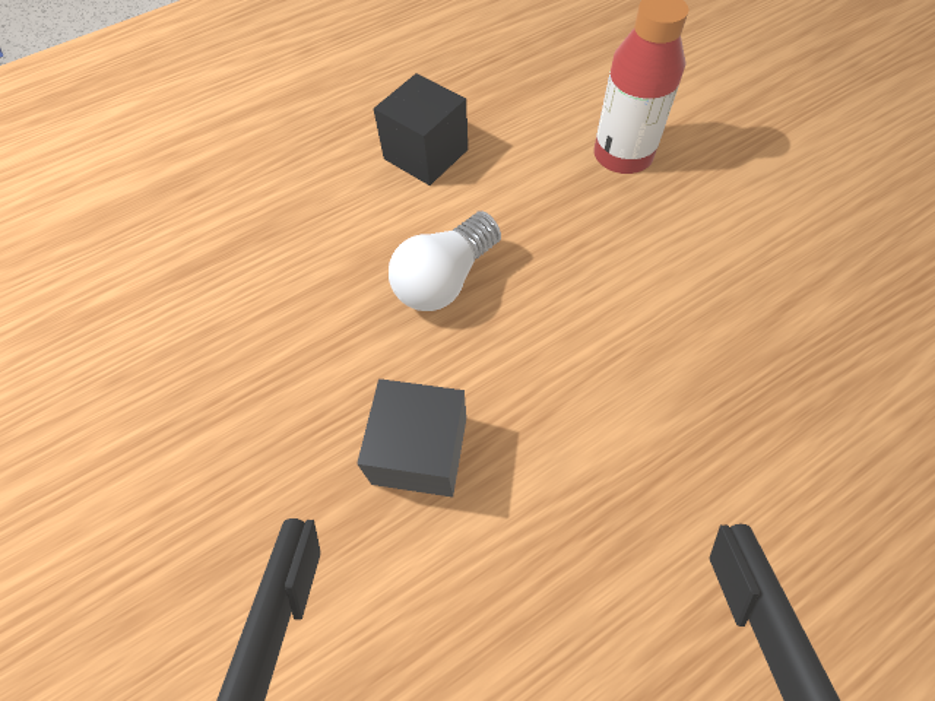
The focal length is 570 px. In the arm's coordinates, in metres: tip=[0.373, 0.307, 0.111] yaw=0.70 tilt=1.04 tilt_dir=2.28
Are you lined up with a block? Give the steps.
Block: pixel (414, 437)
Going straight down, the gripper lands at: (499, 599)
Error right in the picture ≈ -0.045 m
Error up in the picture ≈ 0.076 m
Picture right, in the arm's axes = (cos(yaw), sin(yaw)) = (cos(0.70), sin(0.70)) = (0.765, 0.644)
Picture up, in the arm's axes = (-sin(yaw), cos(yaw)) = (-0.644, 0.765)
Move = error right × picture right + error up × picture up = -0.045 × (0.765, 0.644) + 0.076 × (-0.644, 0.765) = (-0.083, 0.029) m
Goal = tip + move = (0.373, 0.307) + (-0.083, 0.029) = (0.290, 0.336) m
Distance to move = √((-0.083)² + 0.029²) = 0.088 m
Lined up (within 0.02 m)? 0.088 ≥ 0.02, so no
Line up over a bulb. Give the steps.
Bulb: pixel (440, 262)
Going straight down, the gripper lands at: (499, 599)
Error right in the picture ≈ -0.034 m
Error up in the picture ≈ 0.188 m
Picture right, in the arm's axes = (cos(yaw), sin(yaw)) = (cos(0.70), sin(0.70)) = (0.765, 0.644)
Picture up, in the arm's axes = (-sin(yaw), cos(yaw)) = (-0.644, 0.765)
Move = error right × picture right + error up × picture up = -0.034 × (0.765, 0.644) + 0.188 × (-0.644, 0.765) = (-0.147, 0.122) m
Goal = tip + move = (0.373, 0.307) + (-0.147, 0.122) = (0.226, 0.429) m
Distance to move = √((-0.147)² + 0.122²) = 0.191 m
Lined up before moving (within 0.02 m)? 0.191 ≥ 0.02, so no
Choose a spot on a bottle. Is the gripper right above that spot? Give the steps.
Bottle: pixel (642, 88)
Going straight down, the gripper lands at: (499, 599)
Error right in the picture ≈ 0.098 m
Error up in the picture ≈ 0.306 m
Picture right, in the arm's axes = (cos(yaw), sin(yaw)) = (cos(0.70), sin(0.70)) = (0.765, 0.644)
Picture up, in the arm's axes = (-sin(yaw), cos(yaw)) = (-0.644, 0.765)
Move = error right × picture right + error up × picture up = 0.098 × (0.765, 0.644) + 0.306 × (-0.644, 0.765) = (-0.122, 0.297) m
Goal = tip + move = (0.373, 0.307) + (-0.122, 0.297) = (0.251, 0.604) m
Distance to move = √((-0.122)² + 0.297²) = 0.321 m
Lined up (within 0.02 m)? 0.321 ≥ 0.02, so no
